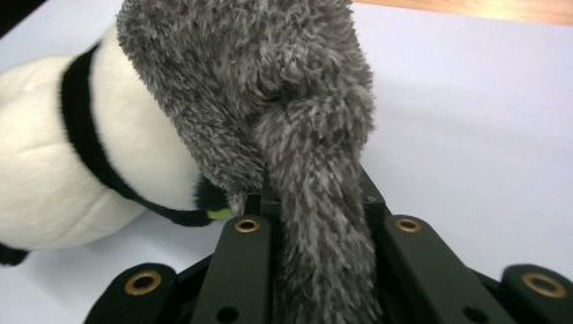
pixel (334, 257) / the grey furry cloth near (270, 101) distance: 4.5 centimeters
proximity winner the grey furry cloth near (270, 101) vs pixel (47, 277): the grey furry cloth near (270, 101)
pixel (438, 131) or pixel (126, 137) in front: pixel (126, 137)
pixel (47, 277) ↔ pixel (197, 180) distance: 18.0 centimeters
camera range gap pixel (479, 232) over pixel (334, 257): 11.9 centimeters
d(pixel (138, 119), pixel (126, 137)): 1.2 centimeters
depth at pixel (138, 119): 15.2 centimeters
